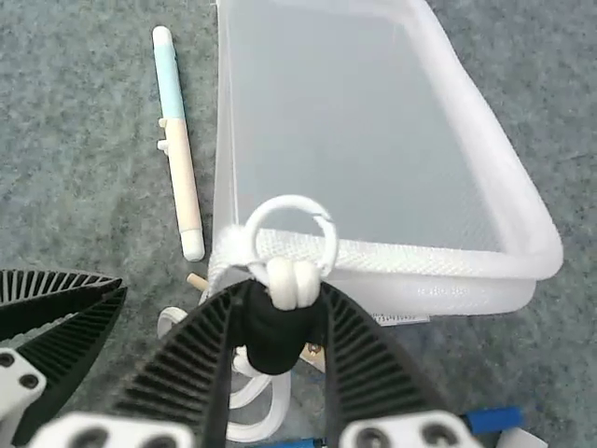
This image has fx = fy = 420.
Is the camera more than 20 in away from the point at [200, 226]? no
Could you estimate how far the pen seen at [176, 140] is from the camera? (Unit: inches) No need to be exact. 11
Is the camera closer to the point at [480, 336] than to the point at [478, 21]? yes
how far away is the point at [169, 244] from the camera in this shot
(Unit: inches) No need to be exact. 10
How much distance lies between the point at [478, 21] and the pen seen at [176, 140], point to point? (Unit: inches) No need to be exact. 10
